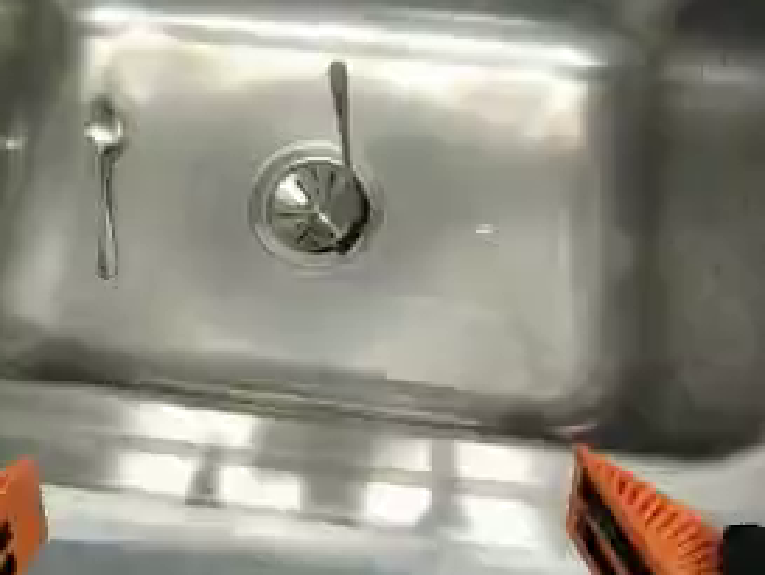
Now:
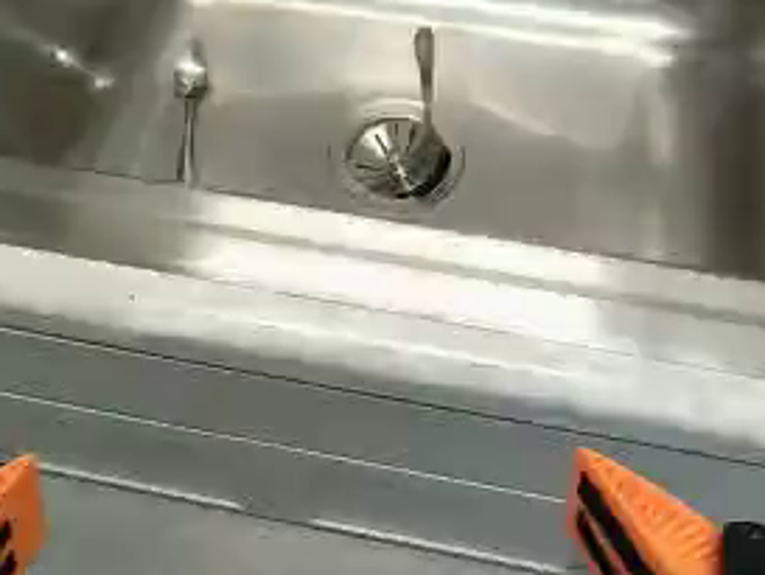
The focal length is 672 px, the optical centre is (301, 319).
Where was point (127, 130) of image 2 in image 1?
[44, 193]
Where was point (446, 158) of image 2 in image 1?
[366, 205]
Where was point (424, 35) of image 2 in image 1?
[337, 69]
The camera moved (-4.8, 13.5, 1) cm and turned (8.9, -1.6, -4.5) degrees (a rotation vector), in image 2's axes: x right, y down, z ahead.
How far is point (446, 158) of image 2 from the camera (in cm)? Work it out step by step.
In image 1: (366, 205)
Lens distortion: small
Corrected for the turn = (366, 205) rotated by (-8.9, 1.6, 4.5) degrees = (389, 316)
Disparity in y = 316 - 158 = 158 px
Pixels from centre = 316 - 319 = -3 px
Depth = (focal length * move down - pixels from centre * move ahead) / disparity = (672 * 13.5 - (-3) * 1) / 158 = (9072 - (-3)) / 158 = 9075 / 158 = 57.4 cm
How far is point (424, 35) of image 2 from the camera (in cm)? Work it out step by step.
In image 1: (337, 69)
Lens distortion: small
Corrected for the turn = (337, 69) rotated by (-8.9, 1.6, 4.5) degrees = (369, 186)
Disparity in y = 186 - 35 = 151 px
Pixels from centre = 186 - 319 = -133 px
Depth = (focal length * move down - pixels from centre * move ahead) / disparity = (672 * 13.5 - (-133) * 1) / 151 = (9072 - (-133)) / 151 = 9205 / 151 = 61.0 cm
